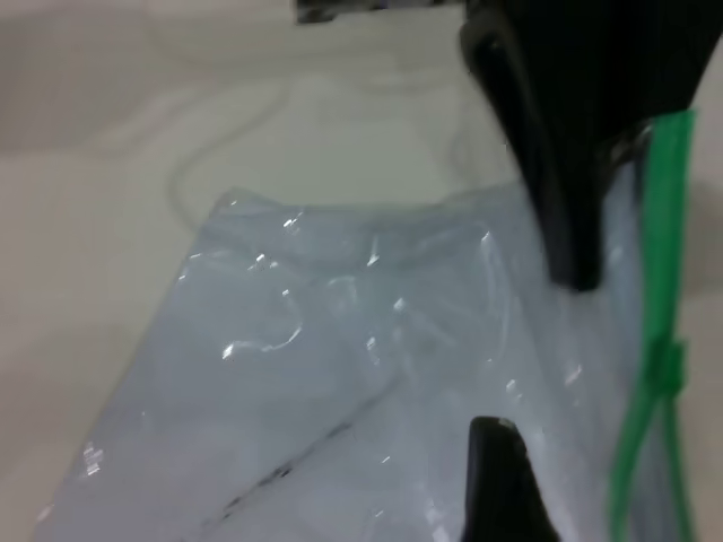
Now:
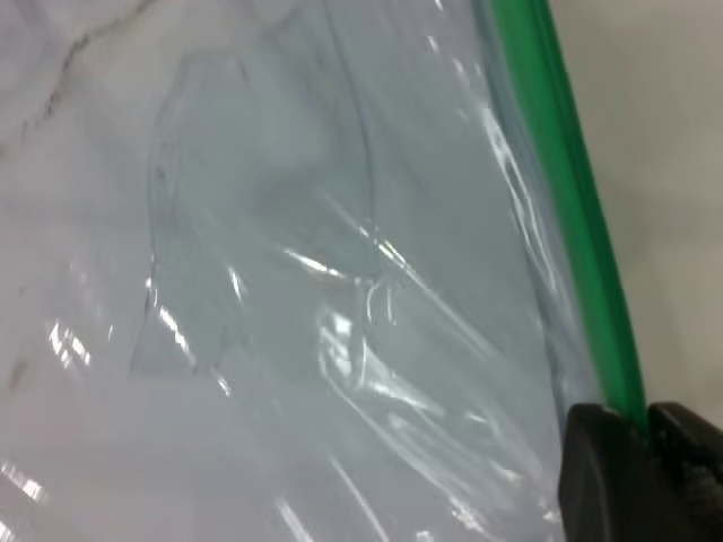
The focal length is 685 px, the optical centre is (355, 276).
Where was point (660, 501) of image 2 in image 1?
on the gripper
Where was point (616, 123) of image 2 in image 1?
out of view
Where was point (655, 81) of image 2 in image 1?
out of view
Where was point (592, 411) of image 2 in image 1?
on the gripper
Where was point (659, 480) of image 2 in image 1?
on the gripper
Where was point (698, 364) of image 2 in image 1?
out of view
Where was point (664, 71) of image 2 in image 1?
out of view
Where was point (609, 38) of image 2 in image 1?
out of view
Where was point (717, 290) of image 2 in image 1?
out of view
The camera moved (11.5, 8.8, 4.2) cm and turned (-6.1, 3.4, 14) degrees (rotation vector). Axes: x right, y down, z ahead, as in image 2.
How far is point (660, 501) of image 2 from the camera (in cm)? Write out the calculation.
Match in image 1: it moves with the camera, so can't triangulate
Depth ≈ 9.5 cm
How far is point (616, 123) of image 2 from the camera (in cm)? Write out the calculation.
Match in image 1: out of view, so can't triangulate
Depth ≈ 17.5 cm
